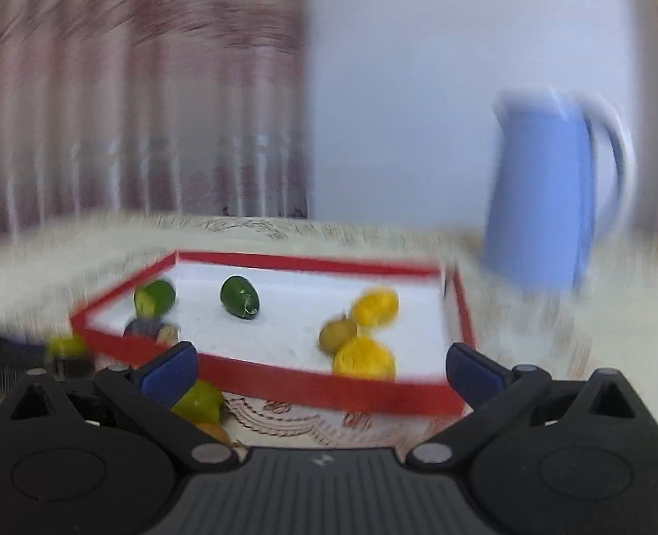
[request] Along the viewing direction, how far away is the spot at (118, 221) (cm)? No need to be exact. Return JSON.
[reply] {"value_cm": 70}
[request] Along the viewing direction, how far away is the spot at (54, 387) (cm)? No need to be exact. Return JSON.
[reply] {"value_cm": 7}
[request] Along the viewing direction, how far away is the spot at (35, 230) (cm)? No need to be exact. Return JSON.
[reply] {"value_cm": 65}
[request] Along the viewing direction, how far away is the spot at (107, 54) (cm)? No need to be exact. Return JSON.
[reply] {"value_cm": 81}
[request] Along the viewing direction, how far away is the spot at (290, 47) (cm)? No need to be exact. Return JSON.
[reply] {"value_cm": 129}
[request] Along the viewing direction, how far away is the spot at (260, 25) (cm)? No need to be exact. Return JSON.
[reply] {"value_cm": 116}
[request] Distance of the spot at (603, 444) from the lens (cm)? No need to be exact. Return JSON.
[reply] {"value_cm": 5}
[request] How distant is the spot at (290, 47) from the spot at (603, 444) (cm)? No need to be exact. Return JSON.
[reply] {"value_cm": 154}
